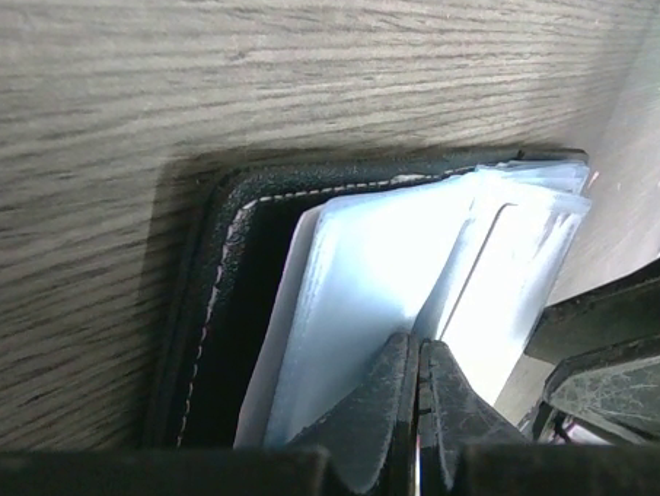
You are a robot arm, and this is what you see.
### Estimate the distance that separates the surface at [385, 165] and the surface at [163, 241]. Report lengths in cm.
4.1 cm

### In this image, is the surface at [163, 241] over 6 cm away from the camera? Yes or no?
Yes

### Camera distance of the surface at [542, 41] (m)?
0.139 m

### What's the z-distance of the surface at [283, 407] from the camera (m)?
0.104 m

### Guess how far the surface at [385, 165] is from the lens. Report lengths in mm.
105 mm

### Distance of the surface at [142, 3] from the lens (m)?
0.062 m

